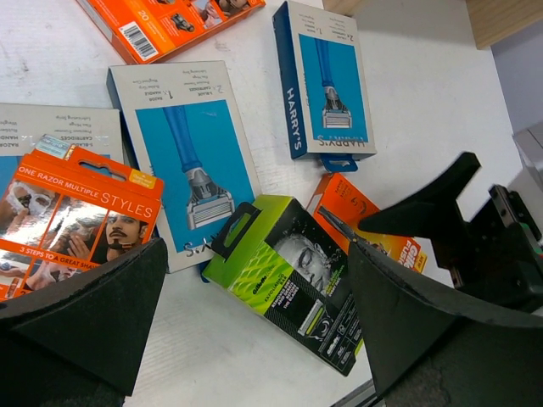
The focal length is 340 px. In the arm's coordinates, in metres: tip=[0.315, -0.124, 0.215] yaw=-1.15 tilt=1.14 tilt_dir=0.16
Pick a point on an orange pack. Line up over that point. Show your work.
Orange pack: at (146, 30)
Spot straight below the gripper: (175, 256)
Offset right in the picture ≈ -0.041 m
Offset up in the picture ≈ 0.212 m
Picture right, in the arm's axes = (cos(yaw), sin(yaw)) = (cos(-1.15), sin(-1.15)) = (0.408, -0.913)
Picture up, in the arm's axes = (-sin(yaw), cos(yaw)) = (0.913, 0.408)
Move = offset right × picture right + offset up × picture up = -0.041 × (0.408, -0.913) + 0.212 × (0.913, 0.408) = (0.177, 0.124) m
New position = tip + move = (0.315, -0.124) + (0.177, 0.124) = (0.492, 0.000) m
Length of the move = √(0.177² + 0.124²) = 0.216 m
Already lined up (within 0.02 m)? 0.216 ≥ 0.02, so no
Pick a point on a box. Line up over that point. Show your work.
Box: at (327, 110)
Spot straight below the gripper: (175, 256)
Offset right in the picture ≈ 0.169 m
Offset up in the picture ≈ 0.179 m
Picture right, in the arm's axes = (cos(yaw), sin(yaw)) = (cos(-1.15), sin(-1.15)) = (0.408, -0.913)
Picture up, in the arm's axes = (-sin(yaw), cos(yaw)) = (0.913, 0.408)
Move = offset right × picture right + offset up × picture up = 0.169 × (0.408, -0.913) + 0.179 × (0.913, 0.408) = (0.232, -0.081) m
New position = tip + move = (0.315, -0.124) + (0.232, -0.081) = (0.547, -0.205) m
Length of the move = √(0.232² + (-0.081)²) = 0.246 m
Already lined up (within 0.02 m)? 0.246 ≥ 0.02, so no
